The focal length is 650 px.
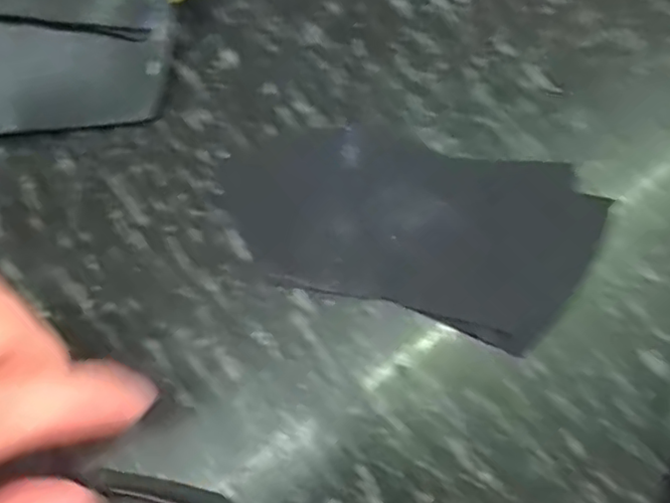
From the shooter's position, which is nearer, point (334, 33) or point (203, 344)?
point (203, 344)

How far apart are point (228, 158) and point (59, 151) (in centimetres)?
6.6

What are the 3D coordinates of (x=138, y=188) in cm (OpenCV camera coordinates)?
(-7.5, -2.4, 24.7)

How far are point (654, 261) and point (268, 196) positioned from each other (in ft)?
0.472

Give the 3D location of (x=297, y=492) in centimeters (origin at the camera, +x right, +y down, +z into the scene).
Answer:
(-1.2, 8.0, 21.5)

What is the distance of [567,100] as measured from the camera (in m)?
0.256

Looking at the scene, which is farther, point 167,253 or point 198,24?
point 198,24

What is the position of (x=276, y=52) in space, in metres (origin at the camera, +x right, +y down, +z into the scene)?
(-0.024, -0.081, 0.264)

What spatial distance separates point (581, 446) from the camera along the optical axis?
21.8cm

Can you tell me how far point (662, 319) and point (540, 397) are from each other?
53mm

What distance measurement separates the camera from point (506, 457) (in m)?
0.217

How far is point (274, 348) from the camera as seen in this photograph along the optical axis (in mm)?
229

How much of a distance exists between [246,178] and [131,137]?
0.049m

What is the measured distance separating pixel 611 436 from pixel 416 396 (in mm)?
66

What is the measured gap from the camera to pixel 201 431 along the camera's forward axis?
0.727 feet

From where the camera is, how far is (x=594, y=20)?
0.266 m

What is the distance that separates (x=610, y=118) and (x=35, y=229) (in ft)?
0.738

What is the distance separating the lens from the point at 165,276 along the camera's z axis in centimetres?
23.7

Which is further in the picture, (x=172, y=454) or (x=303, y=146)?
(x=303, y=146)

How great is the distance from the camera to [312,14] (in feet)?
0.883

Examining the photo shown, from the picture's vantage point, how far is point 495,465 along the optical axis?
0.216 meters
